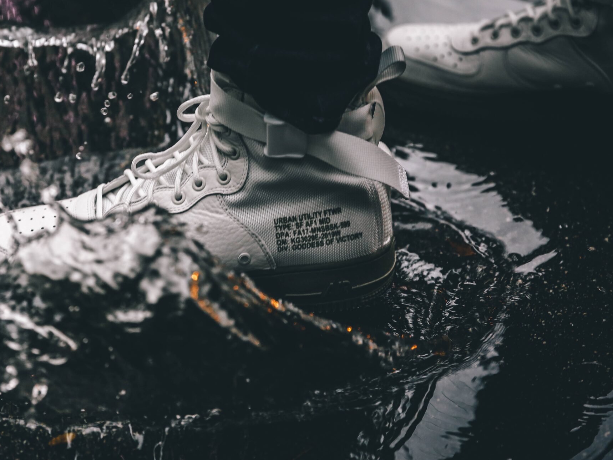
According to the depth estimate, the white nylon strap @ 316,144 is 0.538m from the camera.
